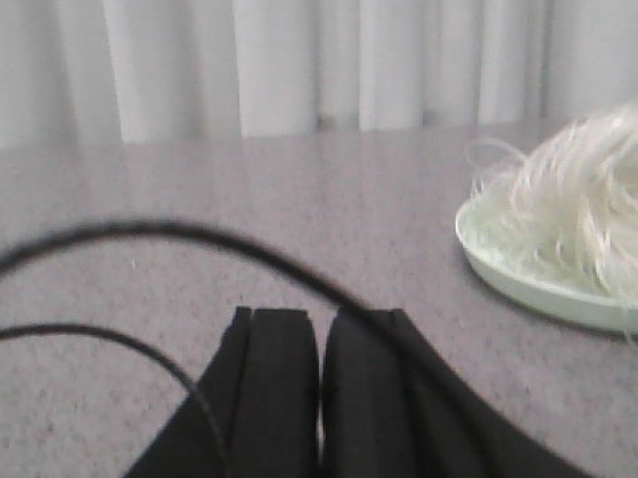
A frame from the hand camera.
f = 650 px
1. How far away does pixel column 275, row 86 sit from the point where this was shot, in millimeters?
690
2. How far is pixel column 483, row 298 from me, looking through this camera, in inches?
13.6
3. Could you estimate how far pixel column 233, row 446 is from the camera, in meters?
0.080
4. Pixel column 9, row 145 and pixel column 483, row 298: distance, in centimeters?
58.2
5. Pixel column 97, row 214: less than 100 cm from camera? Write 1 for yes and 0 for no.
1
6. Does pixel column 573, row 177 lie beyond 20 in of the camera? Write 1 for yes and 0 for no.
0
